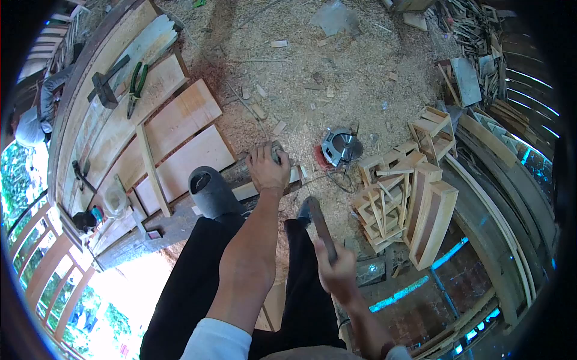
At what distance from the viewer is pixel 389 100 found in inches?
35.43

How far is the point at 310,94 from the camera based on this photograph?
2.986ft

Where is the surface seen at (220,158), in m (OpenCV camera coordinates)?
(-0.176, -0.060, 0.488)

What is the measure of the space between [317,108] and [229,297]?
964 millimetres

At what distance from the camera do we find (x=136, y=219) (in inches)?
22.61

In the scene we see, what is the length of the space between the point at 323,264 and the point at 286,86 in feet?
2.887

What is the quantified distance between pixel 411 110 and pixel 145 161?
4.508ft

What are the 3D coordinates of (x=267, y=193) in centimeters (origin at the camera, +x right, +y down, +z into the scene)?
(-3.7, 2.9, 40.6)

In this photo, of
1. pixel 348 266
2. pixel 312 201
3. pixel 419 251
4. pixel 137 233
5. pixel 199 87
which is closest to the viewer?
pixel 348 266

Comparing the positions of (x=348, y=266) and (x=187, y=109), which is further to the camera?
(x=187, y=109)

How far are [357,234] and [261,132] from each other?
963 millimetres

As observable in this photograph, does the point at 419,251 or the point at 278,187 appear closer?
the point at 278,187

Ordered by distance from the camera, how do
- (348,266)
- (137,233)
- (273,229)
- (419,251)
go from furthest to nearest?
(419,251) > (137,233) > (273,229) > (348,266)

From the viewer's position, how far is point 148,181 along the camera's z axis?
0.515m

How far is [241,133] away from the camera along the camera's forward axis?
0.915 m

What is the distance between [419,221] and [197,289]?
104.4 centimetres

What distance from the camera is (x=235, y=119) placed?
2.940 ft

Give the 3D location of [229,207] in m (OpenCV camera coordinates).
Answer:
(-0.137, 0.067, 0.450)

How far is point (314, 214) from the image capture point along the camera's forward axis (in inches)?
13.24

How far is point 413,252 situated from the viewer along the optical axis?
851mm

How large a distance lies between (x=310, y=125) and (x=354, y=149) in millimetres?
274

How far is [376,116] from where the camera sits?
948mm

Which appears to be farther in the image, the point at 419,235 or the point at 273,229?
the point at 419,235
